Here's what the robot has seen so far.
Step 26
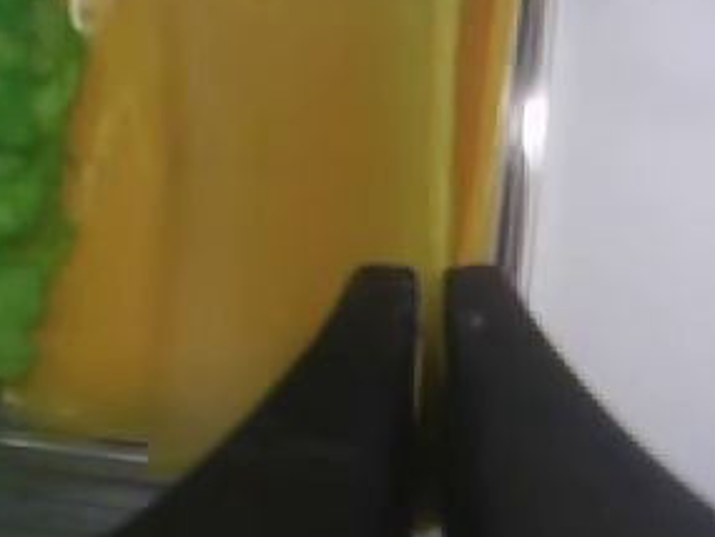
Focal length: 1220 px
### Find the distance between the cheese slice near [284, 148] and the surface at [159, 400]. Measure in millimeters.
43 mm

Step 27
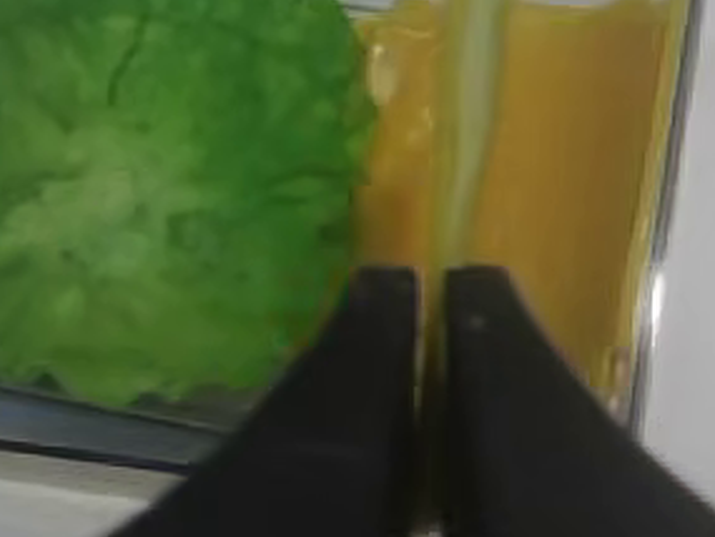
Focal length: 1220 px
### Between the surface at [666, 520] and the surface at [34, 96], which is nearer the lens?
The surface at [666, 520]

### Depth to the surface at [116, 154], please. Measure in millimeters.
309 mm

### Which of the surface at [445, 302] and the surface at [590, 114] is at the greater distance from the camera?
The surface at [590, 114]

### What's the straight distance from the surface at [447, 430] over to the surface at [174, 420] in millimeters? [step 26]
90 mm

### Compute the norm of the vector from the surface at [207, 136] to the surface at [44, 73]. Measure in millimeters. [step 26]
29 mm

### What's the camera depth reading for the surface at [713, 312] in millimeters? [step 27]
314 mm

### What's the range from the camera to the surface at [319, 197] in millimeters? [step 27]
295 mm

